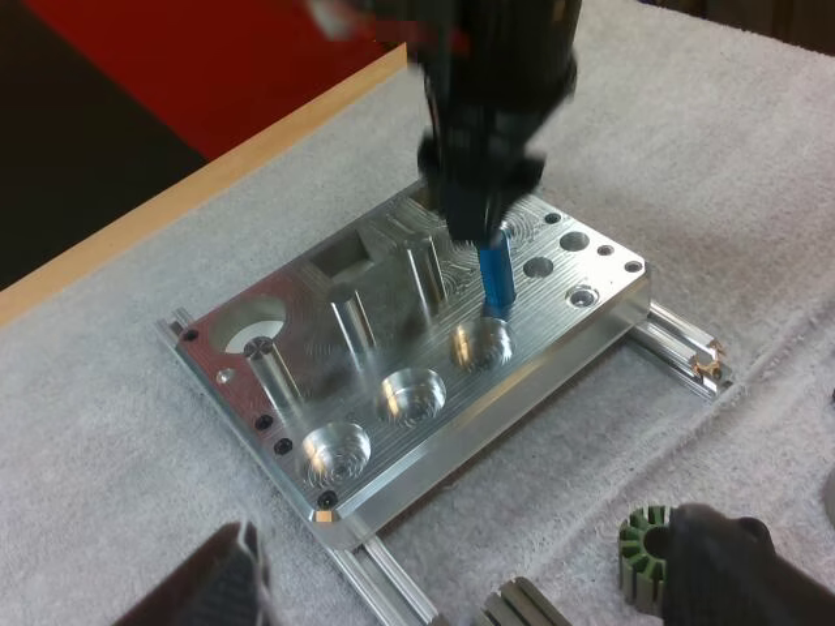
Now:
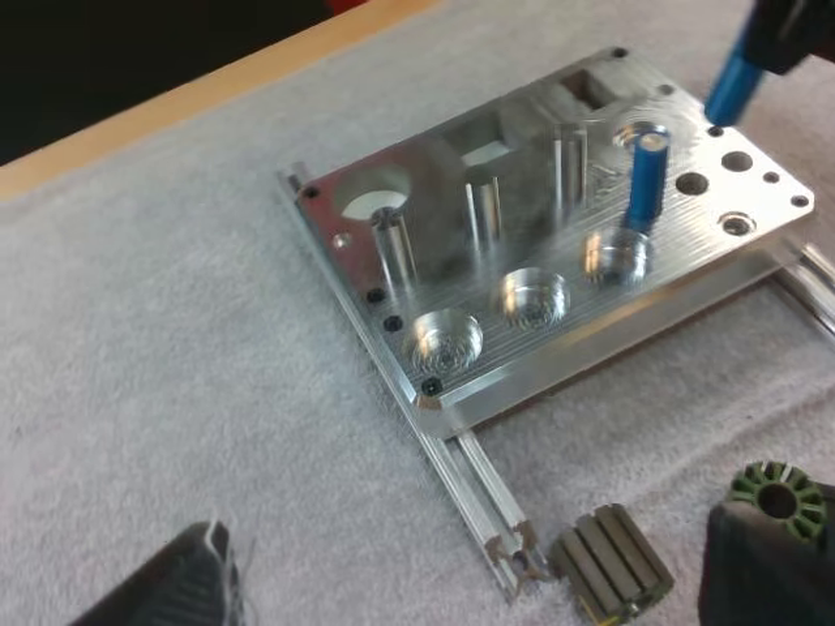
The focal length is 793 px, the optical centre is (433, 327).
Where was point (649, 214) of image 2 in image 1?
[504, 301]
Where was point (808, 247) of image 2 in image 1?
[652, 304]
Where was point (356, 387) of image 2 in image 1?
[263, 516]
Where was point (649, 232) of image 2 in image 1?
[507, 317]
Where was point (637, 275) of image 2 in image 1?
[505, 357]
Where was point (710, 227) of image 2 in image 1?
[560, 303]
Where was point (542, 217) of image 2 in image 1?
[410, 319]
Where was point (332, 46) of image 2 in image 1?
[200, 195]
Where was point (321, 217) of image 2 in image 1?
[203, 357]
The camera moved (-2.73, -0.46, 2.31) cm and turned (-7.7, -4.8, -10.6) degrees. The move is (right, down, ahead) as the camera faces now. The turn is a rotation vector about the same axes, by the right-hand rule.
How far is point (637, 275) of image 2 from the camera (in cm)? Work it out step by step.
In image 1: (505, 357)
Lens distortion: small
With the camera's turn undone = (505, 357) rotated by (7.7, 4.8, 10.6) degrees = (576, 270)
Parallax in x = 576 - 637 = -61 px
Pixels from centre = 576 - 433 = 143 px
Depth = (focal length * move right - pixels from centre * move ahead) / parallax = (793 * (-2.73) - 143 * 2.31) / (-61) = (-2164.89 - 330.33) / (-61) = -2495.22 / (-61) = 40.9 cm
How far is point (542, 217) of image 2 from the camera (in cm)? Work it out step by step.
In image 1: (410, 319)
Lens distortion: small
With the camera's turn undone = (410, 319) rotated by (7.7, 4.8, 10.6) degrees = (488, 214)
Parallax in x = 488 - 542 = -54 px
Pixels from centre = 488 - 433 = 55 px
Depth = (focal length * move right - pixels from centre * move ahead) / parallax = (793 * (-2.73) - 55 * 2.31) / (-54) = (-2164.89 - 127.05) / (-54) = -2291.94 / (-54) = 42.4 cm
